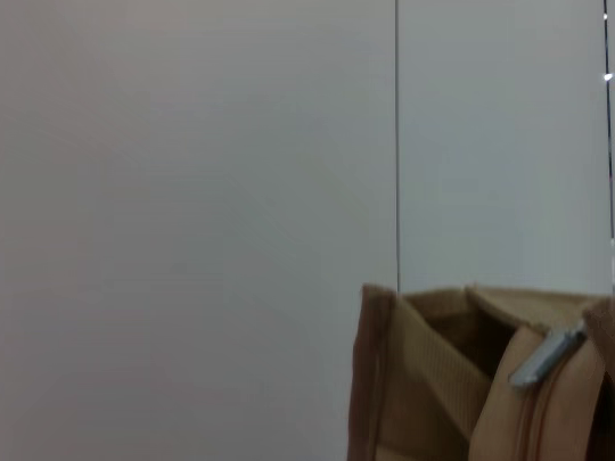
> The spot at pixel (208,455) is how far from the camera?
50.0 cm
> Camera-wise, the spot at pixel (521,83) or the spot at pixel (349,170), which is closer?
The spot at pixel (349,170)
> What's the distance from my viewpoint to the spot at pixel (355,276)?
58.6 cm
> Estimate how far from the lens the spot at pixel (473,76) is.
68.9 cm
